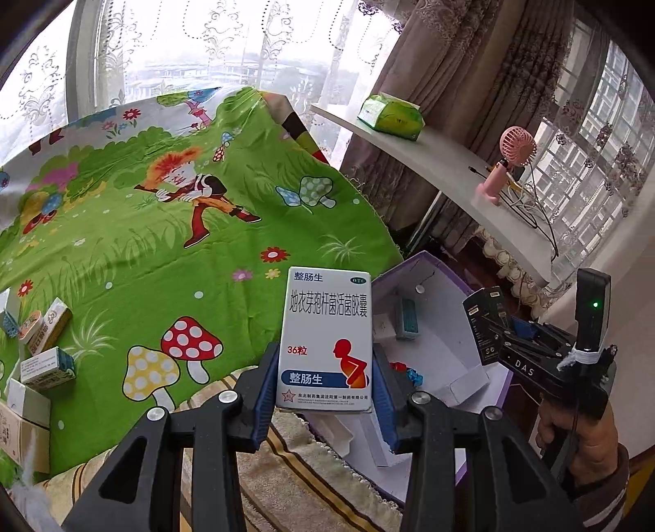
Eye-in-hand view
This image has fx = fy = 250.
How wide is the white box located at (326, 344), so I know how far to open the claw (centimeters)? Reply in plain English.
It measures about 3.9 centimeters.

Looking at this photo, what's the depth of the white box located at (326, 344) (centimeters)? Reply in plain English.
10.5 centimeters from the camera.

